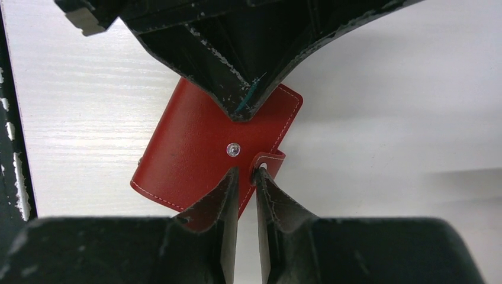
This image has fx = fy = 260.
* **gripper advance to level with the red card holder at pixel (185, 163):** 0.01 meters
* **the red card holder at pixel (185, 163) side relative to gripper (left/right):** left
